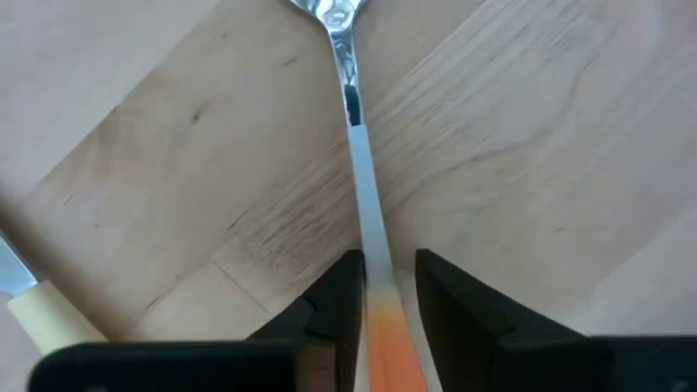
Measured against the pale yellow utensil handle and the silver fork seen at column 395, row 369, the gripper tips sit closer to the silver fork.
